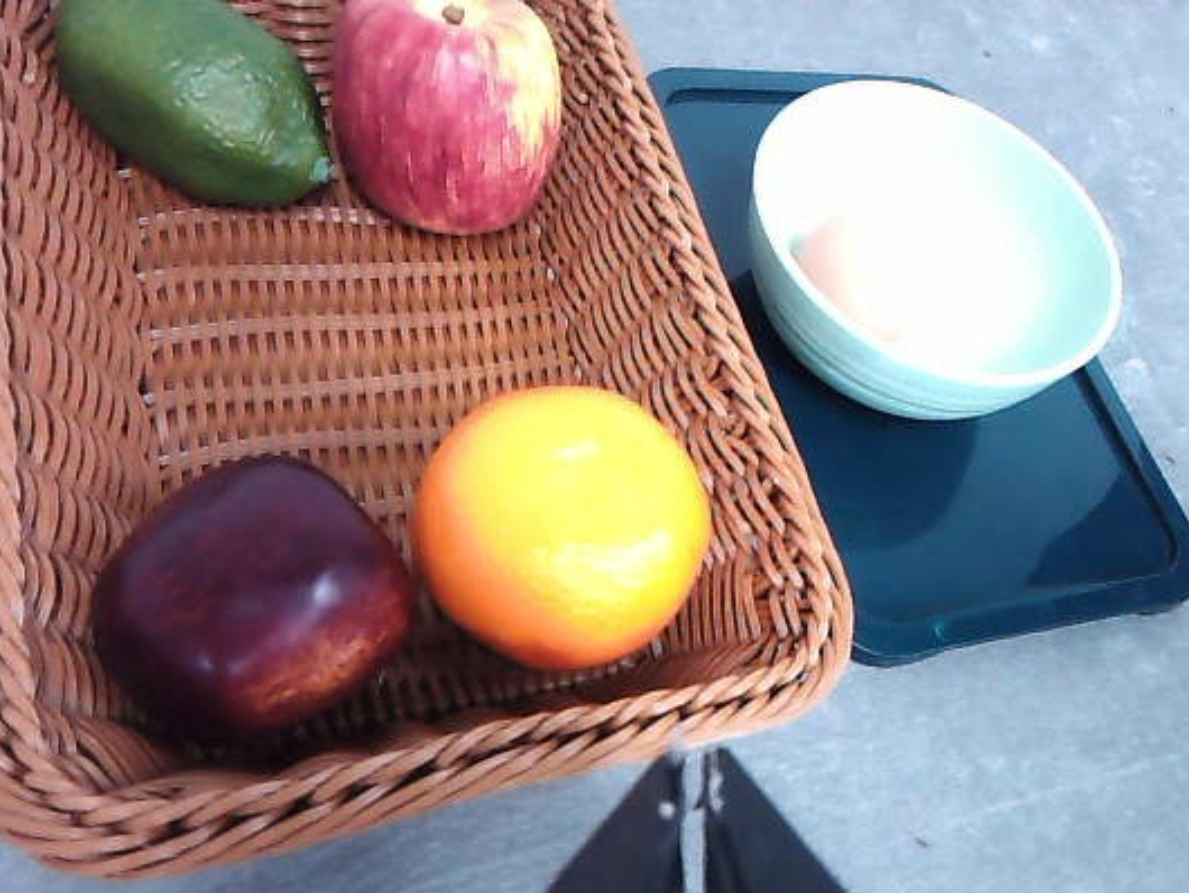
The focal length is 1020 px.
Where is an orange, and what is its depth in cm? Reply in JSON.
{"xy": [564, 505], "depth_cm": 24.8}
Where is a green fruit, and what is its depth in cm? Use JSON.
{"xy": [185, 84], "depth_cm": 29.2}
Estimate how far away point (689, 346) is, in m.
0.31
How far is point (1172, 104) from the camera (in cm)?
55.4
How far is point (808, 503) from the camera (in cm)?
28.1
